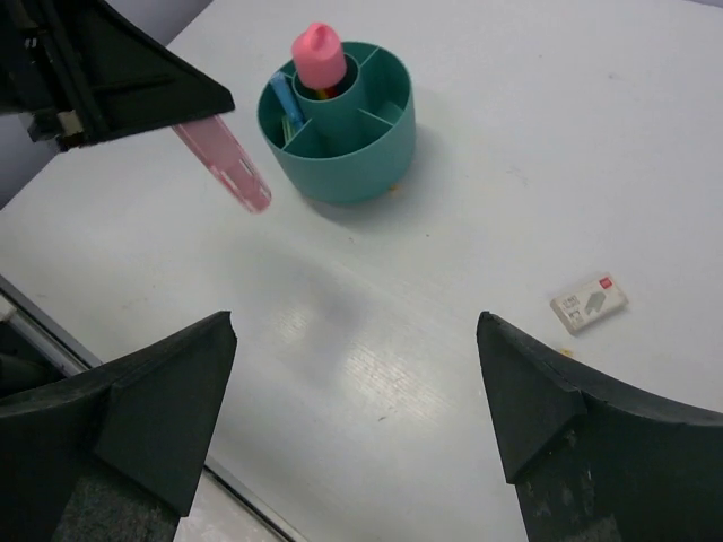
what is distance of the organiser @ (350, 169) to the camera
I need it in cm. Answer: 39.5cm.
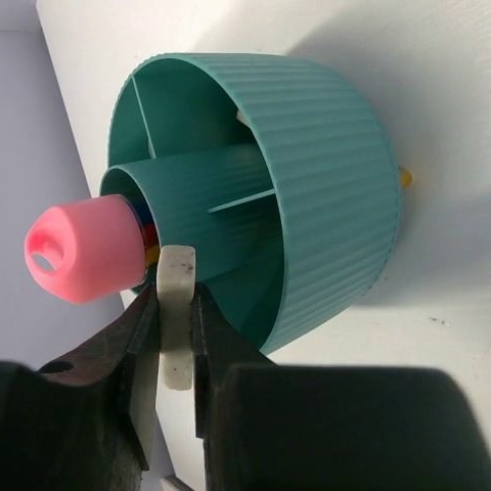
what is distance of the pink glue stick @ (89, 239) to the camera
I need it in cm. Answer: 15.2cm.
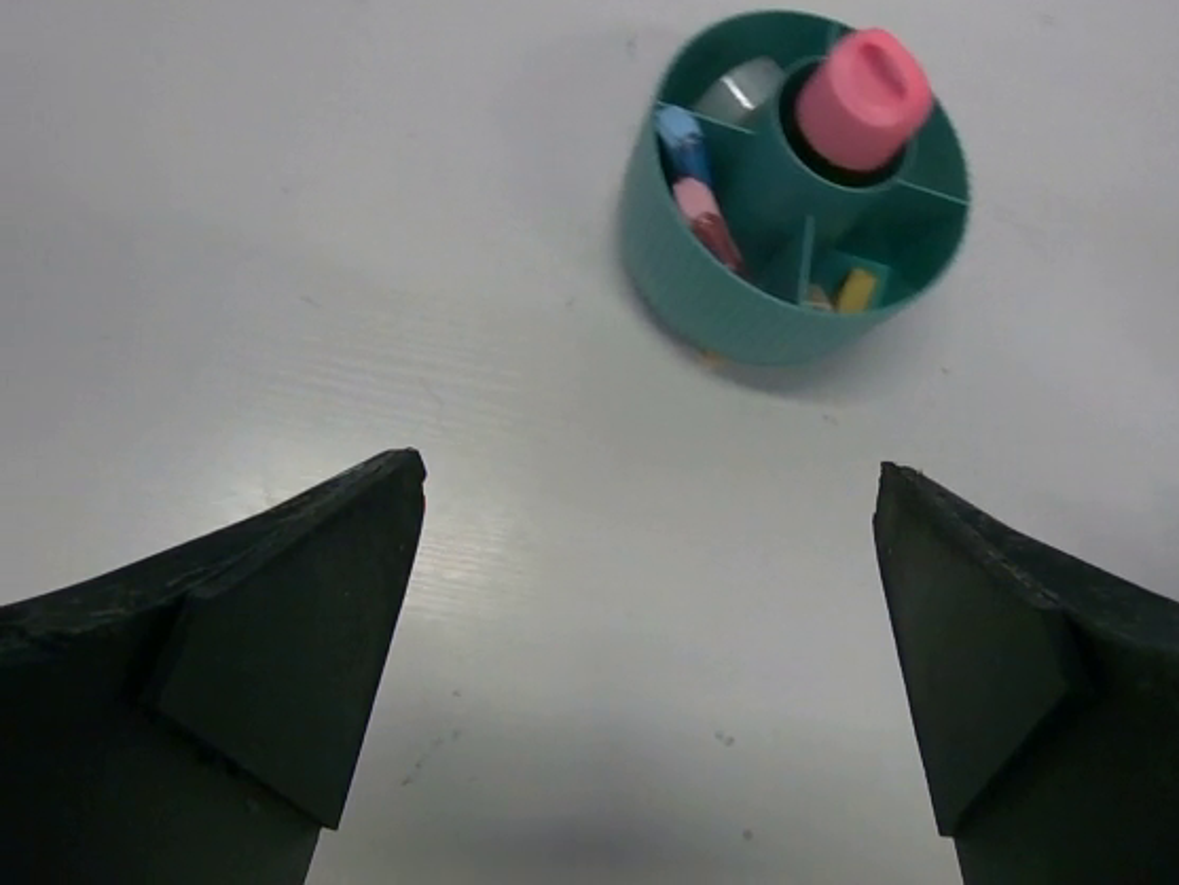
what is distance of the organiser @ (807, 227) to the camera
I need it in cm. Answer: 34.1cm.
